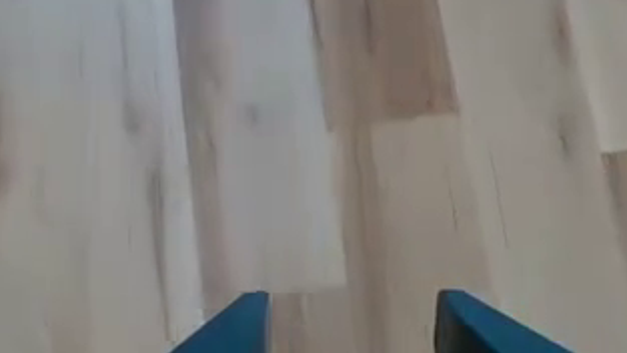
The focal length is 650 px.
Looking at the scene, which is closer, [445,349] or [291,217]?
[445,349]

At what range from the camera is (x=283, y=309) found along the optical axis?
188 millimetres

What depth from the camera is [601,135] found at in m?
0.209

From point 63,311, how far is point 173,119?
6.5 centimetres

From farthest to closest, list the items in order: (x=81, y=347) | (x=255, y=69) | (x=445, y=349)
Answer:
(x=255, y=69) → (x=81, y=347) → (x=445, y=349)

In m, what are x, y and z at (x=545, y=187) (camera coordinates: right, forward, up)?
(0.071, 0.203, -0.004)

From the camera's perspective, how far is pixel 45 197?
0.191m

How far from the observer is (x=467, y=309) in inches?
3.83

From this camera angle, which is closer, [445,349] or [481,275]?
[445,349]

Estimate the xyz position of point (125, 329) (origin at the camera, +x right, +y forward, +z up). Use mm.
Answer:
(-53, 183, -43)

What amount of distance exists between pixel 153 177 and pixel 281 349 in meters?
0.063

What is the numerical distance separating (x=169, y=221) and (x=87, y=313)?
0.114 feet

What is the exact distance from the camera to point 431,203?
19.9 centimetres

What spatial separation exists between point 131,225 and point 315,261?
0.180ft

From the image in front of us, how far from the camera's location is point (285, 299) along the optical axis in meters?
0.189

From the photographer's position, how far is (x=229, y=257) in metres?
0.190

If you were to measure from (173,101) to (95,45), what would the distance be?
3.1 cm

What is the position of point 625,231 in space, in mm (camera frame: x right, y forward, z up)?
(95, 202, -17)

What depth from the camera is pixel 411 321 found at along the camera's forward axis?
190 millimetres

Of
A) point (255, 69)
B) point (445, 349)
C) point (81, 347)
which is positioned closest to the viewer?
point (445, 349)

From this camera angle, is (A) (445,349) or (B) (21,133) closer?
(A) (445,349)

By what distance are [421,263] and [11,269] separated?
11.9 centimetres

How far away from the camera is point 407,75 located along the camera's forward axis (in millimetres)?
210
